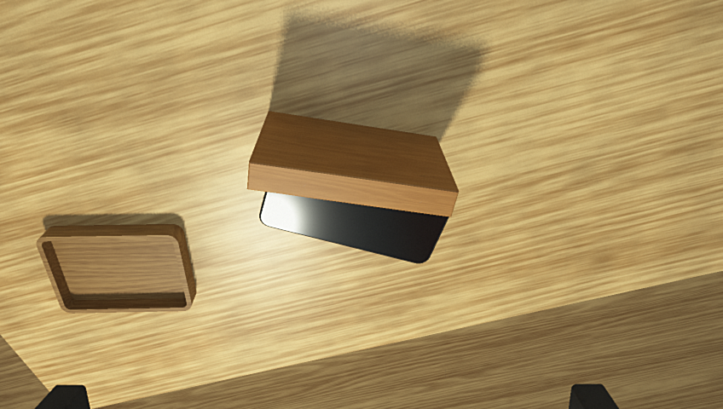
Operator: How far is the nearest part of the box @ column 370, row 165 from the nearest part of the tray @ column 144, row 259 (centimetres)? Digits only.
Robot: 12
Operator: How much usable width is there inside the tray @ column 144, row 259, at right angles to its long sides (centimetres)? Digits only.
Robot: 8
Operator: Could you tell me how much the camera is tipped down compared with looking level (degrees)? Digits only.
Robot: 60
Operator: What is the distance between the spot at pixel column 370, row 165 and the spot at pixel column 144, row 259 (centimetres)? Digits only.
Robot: 24
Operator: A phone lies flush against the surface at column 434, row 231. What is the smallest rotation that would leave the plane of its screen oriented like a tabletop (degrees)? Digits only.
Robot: 0
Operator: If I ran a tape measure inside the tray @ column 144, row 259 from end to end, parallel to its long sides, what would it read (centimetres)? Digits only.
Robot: 11
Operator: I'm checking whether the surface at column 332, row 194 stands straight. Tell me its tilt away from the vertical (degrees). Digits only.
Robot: 90
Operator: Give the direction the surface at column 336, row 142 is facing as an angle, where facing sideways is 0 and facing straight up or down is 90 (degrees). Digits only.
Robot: 0
